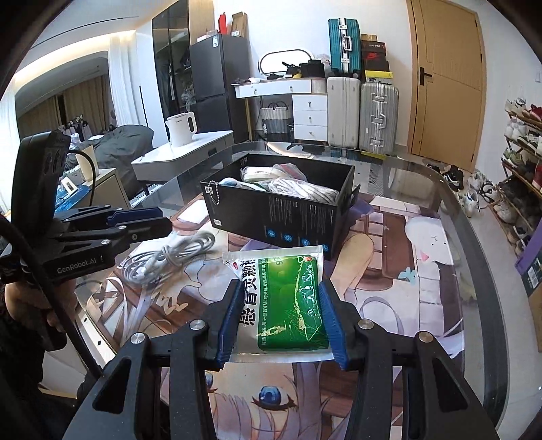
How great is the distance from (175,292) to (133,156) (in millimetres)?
1812

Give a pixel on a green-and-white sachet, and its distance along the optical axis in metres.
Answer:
(288, 298), 0.112 metres

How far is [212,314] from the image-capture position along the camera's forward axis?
0.086 m

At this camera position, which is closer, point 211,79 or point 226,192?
point 226,192

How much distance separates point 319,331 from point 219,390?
0.107 meters

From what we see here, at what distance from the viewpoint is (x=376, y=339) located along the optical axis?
0.066 metres

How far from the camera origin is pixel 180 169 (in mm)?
1030

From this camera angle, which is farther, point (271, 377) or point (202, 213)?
point (202, 213)

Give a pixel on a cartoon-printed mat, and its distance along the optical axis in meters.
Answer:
(390, 305), 0.181 meters

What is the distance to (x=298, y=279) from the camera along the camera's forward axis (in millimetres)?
122

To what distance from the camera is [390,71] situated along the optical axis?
1237mm

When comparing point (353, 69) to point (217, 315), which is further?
point (353, 69)

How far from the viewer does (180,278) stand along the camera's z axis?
22.4 centimetres

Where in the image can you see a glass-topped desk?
(474, 257)

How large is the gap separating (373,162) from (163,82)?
10.205 ft

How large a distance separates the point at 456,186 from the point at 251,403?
188.9 centimetres

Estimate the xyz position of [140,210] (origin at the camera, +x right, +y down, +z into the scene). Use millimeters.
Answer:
(-144, -25, 177)

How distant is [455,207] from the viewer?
321mm

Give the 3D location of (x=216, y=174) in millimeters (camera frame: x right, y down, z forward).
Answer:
(-91, -84, 273)

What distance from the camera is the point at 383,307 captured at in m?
0.181
